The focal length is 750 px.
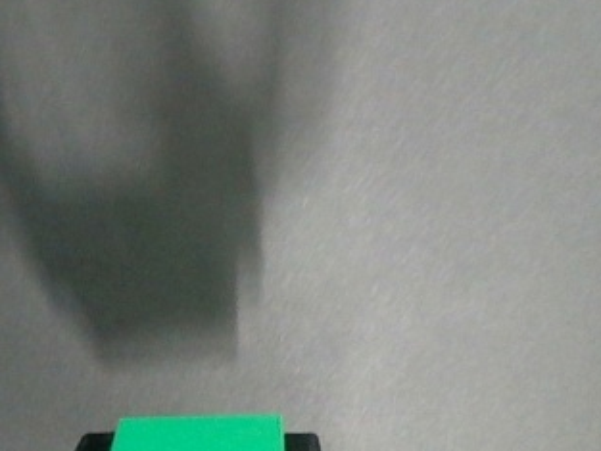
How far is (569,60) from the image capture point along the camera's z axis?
162mm

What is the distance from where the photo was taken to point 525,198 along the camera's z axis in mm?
179

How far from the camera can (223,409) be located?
201 mm

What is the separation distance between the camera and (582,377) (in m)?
0.209

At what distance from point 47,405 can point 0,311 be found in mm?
32

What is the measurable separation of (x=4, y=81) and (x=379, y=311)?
0.104 m

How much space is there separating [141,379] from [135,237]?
0.043 m

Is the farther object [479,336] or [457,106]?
[479,336]

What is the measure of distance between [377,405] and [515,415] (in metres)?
0.040

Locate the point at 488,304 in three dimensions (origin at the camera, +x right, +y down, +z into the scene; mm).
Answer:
(47, 20, 193)

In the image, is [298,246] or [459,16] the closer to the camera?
[459,16]

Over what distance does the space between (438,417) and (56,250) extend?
0.114 meters

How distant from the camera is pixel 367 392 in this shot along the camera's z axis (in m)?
0.204

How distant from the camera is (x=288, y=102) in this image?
16.0cm

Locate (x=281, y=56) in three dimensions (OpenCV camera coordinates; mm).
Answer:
(-4, -35, 155)

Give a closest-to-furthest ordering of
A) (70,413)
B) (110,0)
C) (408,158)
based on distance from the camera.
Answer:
(110,0) → (408,158) → (70,413)

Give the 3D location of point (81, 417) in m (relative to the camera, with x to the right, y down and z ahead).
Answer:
(-0.059, 0.052, 0.197)

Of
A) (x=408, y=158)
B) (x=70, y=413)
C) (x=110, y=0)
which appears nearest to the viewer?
(x=110, y=0)

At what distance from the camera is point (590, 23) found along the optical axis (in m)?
0.159

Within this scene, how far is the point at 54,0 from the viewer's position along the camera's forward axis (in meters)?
0.144

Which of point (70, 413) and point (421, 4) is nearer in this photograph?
point (421, 4)

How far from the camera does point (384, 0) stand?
15.2 centimetres

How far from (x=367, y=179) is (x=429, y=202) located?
0.016 meters
